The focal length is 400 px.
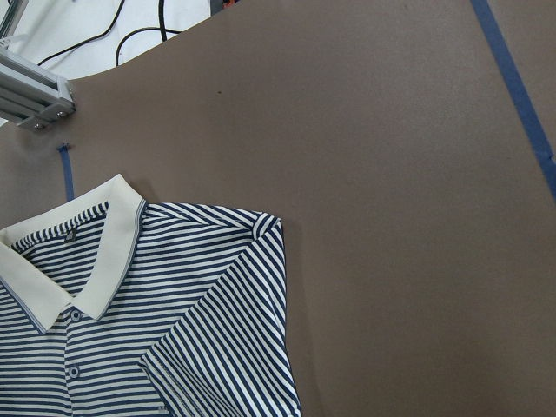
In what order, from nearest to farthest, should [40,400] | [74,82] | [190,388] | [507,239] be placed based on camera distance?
[507,239]
[190,388]
[40,400]
[74,82]

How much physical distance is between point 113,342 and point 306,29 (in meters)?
0.322

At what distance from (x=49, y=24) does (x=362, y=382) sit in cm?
67.7

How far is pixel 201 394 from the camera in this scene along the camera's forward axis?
12.64 inches

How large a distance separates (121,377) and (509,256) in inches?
12.73

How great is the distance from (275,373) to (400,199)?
0.514ft

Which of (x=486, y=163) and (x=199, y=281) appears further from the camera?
(x=199, y=281)

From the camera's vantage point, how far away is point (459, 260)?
27.3 centimetres

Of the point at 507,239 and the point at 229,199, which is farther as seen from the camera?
the point at 229,199

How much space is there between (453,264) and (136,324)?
0.265 meters

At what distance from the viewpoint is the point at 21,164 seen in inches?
17.40

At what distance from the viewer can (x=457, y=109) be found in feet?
0.946

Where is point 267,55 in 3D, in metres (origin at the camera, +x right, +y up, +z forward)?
(-0.010, 0.133, 0.352)

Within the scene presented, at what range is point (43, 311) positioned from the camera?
38.3 centimetres

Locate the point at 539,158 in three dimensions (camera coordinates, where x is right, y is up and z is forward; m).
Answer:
(0.172, 0.032, 0.265)

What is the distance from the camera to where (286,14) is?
1.153ft

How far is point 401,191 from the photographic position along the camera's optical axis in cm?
29.4

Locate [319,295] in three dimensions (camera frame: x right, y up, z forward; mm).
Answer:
(30, -67, 304)

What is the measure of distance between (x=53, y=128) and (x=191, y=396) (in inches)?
12.28

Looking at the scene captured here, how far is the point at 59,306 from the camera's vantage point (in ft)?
1.241

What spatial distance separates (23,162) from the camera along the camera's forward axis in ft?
1.448

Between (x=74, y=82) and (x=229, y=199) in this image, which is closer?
(x=229, y=199)

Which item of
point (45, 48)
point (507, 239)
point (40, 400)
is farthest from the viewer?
point (45, 48)
